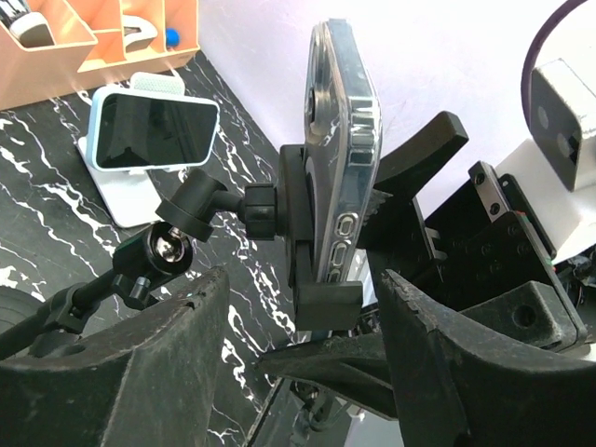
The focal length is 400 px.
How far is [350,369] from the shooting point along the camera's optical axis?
0.569 ft

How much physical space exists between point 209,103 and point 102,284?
11.53 inches

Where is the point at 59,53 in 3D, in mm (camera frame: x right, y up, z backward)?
(-219, 156, -372)

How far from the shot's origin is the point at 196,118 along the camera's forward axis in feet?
1.441

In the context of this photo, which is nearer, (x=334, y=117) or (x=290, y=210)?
(x=334, y=117)

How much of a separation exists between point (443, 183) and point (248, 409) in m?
0.490

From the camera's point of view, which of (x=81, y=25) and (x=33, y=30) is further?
(x=81, y=25)

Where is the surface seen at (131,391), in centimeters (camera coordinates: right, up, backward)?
(-2.8, -2.8, -6.8)

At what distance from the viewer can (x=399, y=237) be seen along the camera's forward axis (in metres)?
0.225

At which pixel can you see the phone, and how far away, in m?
[344,130], 0.102 m

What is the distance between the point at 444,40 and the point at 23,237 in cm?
60.1

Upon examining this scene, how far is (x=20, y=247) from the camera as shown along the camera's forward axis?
1.145 feet

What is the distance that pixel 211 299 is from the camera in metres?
0.120

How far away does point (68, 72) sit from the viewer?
1.360ft

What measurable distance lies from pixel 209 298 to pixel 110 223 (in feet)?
1.156

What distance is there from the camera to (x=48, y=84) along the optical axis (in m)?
0.410

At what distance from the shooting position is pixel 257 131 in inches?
28.56

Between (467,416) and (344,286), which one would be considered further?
(344,286)
